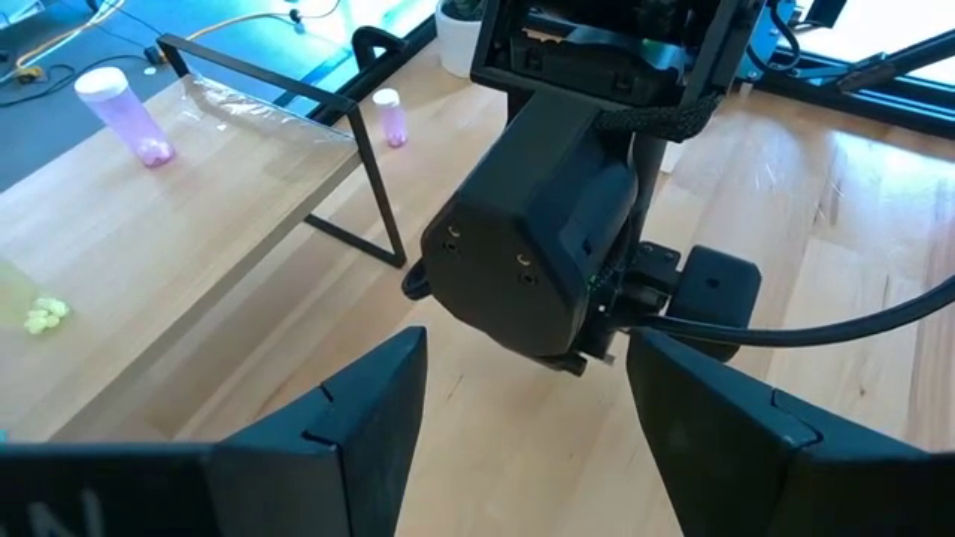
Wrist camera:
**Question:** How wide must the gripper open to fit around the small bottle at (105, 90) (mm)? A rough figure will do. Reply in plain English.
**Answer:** I'd say 25 mm.

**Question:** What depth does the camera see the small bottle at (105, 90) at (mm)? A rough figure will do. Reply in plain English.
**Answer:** Maybe 294 mm.

